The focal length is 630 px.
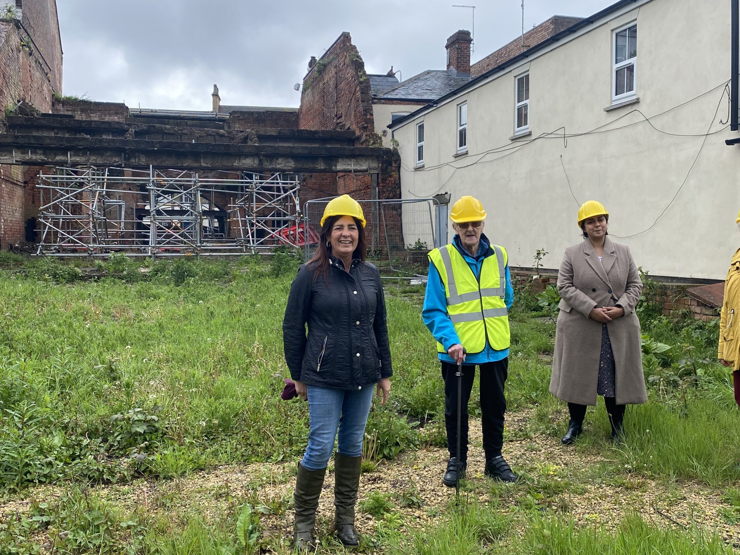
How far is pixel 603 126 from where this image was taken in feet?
39.1

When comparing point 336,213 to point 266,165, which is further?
point 266,165

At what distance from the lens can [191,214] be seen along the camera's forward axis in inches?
964

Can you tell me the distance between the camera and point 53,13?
3009 cm

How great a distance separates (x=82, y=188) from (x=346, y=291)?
69.4 ft

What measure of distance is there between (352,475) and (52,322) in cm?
710

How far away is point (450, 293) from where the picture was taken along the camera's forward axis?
4484 mm

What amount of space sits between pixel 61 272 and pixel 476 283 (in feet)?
47.3

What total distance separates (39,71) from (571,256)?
26523 mm

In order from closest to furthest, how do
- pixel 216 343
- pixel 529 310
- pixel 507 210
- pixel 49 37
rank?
pixel 216 343 < pixel 529 310 < pixel 507 210 < pixel 49 37

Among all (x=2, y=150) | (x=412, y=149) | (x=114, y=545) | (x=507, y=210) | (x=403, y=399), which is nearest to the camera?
(x=114, y=545)

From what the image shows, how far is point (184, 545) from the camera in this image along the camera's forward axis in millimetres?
3421

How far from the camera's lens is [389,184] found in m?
23.7

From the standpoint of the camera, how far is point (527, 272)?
14.5m

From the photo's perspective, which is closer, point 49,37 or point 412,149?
point 412,149

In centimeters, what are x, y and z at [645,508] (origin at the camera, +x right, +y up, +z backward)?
(173, -145, -397)

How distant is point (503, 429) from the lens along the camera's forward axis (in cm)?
561

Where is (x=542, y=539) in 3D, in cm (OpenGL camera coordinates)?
(93, -141, -338)

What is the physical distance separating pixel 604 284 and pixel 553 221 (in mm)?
8964

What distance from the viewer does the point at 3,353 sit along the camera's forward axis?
7.07 m

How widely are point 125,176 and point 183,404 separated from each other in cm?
2239

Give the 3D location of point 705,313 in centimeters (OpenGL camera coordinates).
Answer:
(483, -52, -908)

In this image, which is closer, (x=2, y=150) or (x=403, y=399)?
(x=403, y=399)
